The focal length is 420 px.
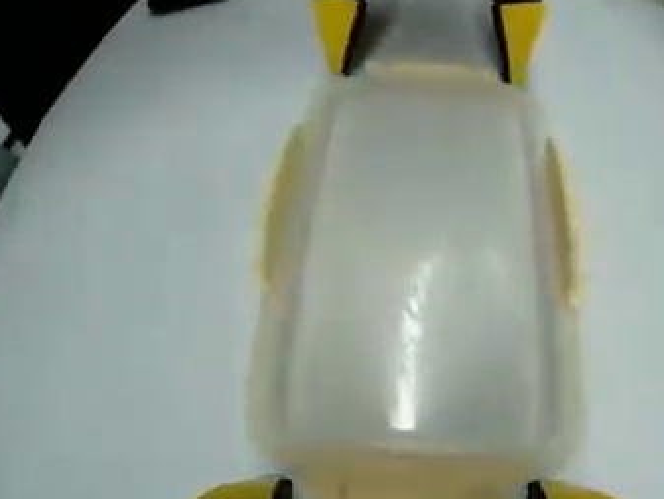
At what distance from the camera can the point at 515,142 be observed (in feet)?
0.576

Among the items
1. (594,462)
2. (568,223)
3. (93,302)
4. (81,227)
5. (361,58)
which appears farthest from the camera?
(361,58)

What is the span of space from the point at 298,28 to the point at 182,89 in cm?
8.4

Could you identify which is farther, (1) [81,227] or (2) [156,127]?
(2) [156,127]

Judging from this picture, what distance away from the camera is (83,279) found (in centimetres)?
17.9

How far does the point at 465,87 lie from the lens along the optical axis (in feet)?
0.650

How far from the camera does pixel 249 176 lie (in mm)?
188

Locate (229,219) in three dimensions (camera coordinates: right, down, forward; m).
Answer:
(-0.045, -0.013, 0.178)

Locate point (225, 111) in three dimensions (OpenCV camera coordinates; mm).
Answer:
(-60, -76, 215)

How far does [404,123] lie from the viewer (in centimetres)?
19.0

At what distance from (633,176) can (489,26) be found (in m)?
0.136

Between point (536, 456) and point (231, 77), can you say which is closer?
point (536, 456)

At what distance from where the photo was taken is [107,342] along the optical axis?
0.160 metres

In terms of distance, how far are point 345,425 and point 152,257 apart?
112 mm

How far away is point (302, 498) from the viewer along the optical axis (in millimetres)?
117

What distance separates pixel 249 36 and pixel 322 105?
0.339ft

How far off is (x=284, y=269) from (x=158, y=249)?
6.3 centimetres

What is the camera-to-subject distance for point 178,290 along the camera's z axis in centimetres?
16.5

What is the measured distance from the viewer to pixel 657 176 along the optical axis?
0.157 metres

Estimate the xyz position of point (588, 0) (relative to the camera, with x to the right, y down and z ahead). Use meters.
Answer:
(0.191, -0.211, 0.246)

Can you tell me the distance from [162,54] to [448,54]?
200 mm

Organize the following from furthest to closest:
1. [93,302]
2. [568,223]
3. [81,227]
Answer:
[81,227], [93,302], [568,223]

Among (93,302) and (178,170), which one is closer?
(93,302)
